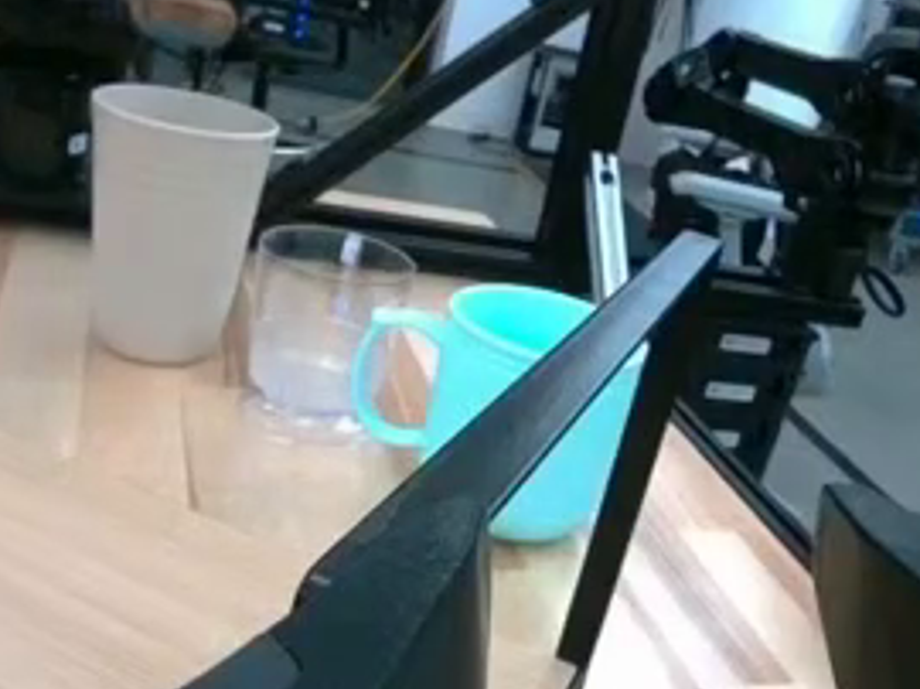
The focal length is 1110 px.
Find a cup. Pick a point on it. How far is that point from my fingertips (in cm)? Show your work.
Where the fingertips would meet: at (647, 539), depth ≈ 11.0 cm
Cup: at (182, 141), depth ≈ 49.6 cm
Ahead = object depth − fingertip depth = 49.6 − 11.0 = 38.6 cm
Right of the fingertips ≈ -17.3 cm
Down from the fingertips ≈ -11.1 cm
Total distance = √(ahead² + right² + down²) = √(38.6² + (-17.3)² + (-11.1)²) = 43.7 cm
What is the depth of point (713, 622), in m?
0.452
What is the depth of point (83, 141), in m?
0.692
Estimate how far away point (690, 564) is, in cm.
49.0
